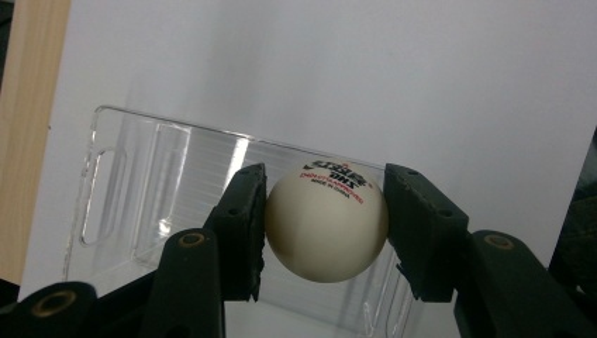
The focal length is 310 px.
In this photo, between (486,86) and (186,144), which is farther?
(186,144)

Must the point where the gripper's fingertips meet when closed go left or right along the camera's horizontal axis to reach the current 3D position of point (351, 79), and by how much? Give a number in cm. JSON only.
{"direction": "right", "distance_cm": 3.7}

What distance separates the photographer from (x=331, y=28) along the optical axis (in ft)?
0.887

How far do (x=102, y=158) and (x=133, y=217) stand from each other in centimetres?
7.1

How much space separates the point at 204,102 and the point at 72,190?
0.179 metres

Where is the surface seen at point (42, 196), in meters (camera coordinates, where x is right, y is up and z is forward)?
(-0.280, -0.031, 0.333)

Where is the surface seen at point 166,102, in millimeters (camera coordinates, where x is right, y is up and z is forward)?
(-129, 66, 301)

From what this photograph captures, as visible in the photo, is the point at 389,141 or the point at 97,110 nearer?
the point at 389,141

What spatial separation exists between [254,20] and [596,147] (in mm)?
347

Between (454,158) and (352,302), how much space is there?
0.156 meters

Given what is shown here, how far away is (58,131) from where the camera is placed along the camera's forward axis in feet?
1.065

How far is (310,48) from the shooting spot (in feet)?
0.900

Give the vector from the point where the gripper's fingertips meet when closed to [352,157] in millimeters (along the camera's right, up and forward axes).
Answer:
(39, 17, 159)

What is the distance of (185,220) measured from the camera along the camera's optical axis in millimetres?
304

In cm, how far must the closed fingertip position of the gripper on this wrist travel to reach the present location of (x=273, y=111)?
18.3

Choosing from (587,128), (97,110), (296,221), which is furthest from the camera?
(97,110)

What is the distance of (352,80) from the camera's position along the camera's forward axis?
0.269m

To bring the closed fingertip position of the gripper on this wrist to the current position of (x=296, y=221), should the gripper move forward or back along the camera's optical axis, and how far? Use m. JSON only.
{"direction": "back", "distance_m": 0.036}

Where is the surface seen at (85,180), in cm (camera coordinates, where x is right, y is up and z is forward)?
(-22.5, -1.3, 32.2)

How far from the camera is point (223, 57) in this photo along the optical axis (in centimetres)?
28.9

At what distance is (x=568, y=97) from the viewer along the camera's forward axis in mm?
242

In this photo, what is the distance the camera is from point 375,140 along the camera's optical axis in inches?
10.57

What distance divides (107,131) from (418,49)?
1.024ft

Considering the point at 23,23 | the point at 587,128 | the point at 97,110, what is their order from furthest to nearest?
the point at 23,23
the point at 97,110
the point at 587,128

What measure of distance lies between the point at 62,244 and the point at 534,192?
46.5cm

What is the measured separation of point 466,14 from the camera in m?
0.251

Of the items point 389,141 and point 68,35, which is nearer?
point 389,141
